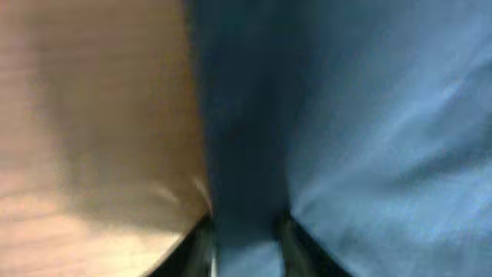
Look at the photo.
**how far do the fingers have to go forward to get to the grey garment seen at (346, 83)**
Approx. 0.010 m.

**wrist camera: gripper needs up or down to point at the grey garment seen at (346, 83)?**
Up.

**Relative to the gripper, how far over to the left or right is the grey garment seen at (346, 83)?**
Right: 0.033 m.

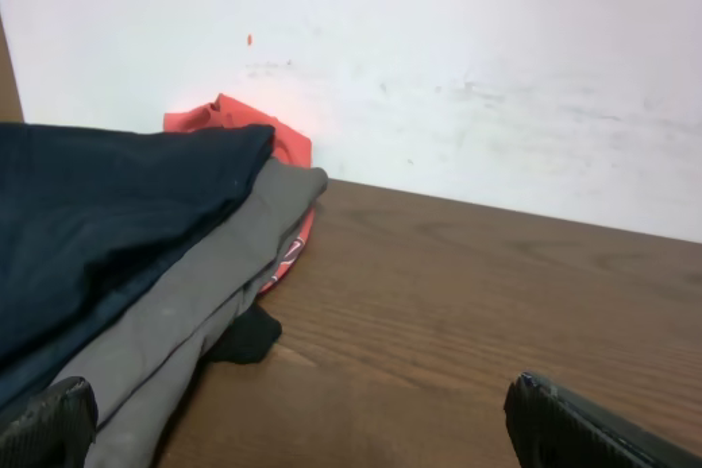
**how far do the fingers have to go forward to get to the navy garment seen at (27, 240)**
Approx. 0.213 m.

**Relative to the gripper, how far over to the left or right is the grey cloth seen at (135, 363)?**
Left: 0.099 m.

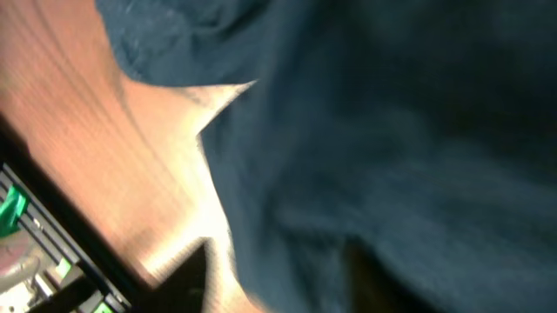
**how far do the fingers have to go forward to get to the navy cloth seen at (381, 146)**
Approx. 0.081 m.

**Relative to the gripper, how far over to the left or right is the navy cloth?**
Right: 0.061 m.

